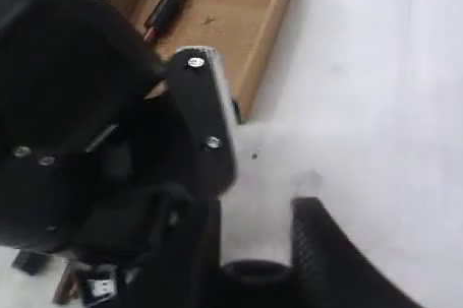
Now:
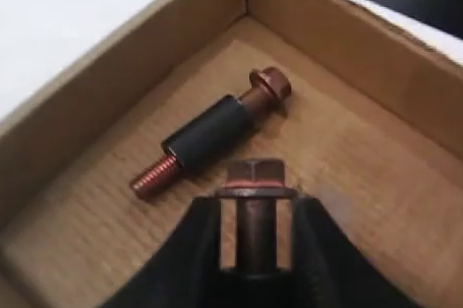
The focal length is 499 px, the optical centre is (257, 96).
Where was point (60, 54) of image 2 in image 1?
hidden
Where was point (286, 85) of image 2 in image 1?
out of view
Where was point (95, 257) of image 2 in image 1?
hidden
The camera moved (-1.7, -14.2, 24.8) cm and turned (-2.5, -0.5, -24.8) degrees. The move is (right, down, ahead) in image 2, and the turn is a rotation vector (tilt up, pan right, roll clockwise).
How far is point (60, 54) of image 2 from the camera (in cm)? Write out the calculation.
In image 1: hidden, so can't triangulate
Depth ≈ 23.5 cm
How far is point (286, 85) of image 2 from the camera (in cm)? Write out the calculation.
In image 1: out of view, so can't triangulate
Depth ≈ 21.5 cm
